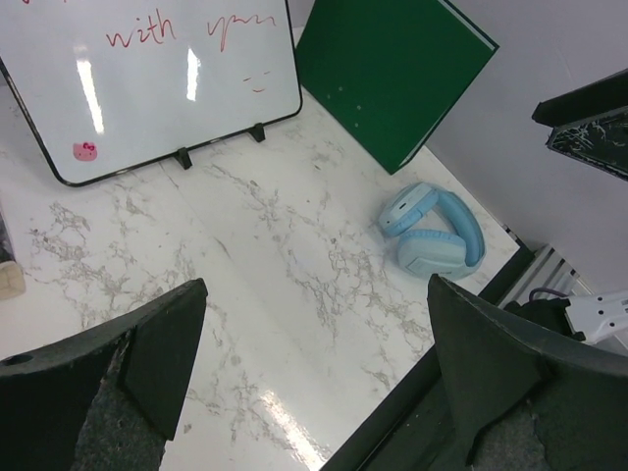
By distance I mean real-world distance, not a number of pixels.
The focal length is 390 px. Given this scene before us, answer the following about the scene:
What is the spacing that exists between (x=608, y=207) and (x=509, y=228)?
191 mm

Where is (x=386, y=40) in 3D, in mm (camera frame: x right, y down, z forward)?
(110, -324, 629)

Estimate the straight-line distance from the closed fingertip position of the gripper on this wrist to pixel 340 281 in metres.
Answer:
0.459

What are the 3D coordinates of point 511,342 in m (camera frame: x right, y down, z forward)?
(0.042, 0.023, 0.083)

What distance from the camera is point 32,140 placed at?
540 millimetres

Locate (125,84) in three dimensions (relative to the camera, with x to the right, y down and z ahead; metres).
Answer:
(-0.262, -0.205, 0.512)

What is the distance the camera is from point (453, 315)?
119mm

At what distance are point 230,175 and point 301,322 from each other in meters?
0.265

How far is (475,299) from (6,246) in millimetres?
543

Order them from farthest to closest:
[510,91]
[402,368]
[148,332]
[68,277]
[510,91]
[402,368]
[68,277]
[148,332]

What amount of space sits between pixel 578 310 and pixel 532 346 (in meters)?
0.535

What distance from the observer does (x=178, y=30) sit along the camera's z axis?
535 millimetres

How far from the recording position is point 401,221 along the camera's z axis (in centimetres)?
61.3

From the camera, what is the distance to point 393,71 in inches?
25.42

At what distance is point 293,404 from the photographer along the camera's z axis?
492 mm

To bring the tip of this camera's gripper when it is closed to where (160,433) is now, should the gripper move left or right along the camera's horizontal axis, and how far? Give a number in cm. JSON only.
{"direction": "left", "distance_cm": 4.3}

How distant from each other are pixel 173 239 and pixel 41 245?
157mm

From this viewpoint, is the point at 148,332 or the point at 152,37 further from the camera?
the point at 152,37

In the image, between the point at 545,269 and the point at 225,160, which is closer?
the point at 225,160

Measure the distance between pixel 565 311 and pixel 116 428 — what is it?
583 mm

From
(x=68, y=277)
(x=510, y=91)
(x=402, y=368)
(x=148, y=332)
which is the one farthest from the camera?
(x=510, y=91)

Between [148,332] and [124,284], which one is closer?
[148,332]

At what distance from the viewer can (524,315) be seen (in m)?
0.550

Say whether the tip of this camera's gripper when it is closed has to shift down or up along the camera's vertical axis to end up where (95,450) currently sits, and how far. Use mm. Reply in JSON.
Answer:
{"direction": "down", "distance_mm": 25}

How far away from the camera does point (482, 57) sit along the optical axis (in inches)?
21.42

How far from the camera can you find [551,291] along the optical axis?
2.238ft

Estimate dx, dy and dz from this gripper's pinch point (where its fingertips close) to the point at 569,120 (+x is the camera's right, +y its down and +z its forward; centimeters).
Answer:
(19.4, -10.9, 14.3)
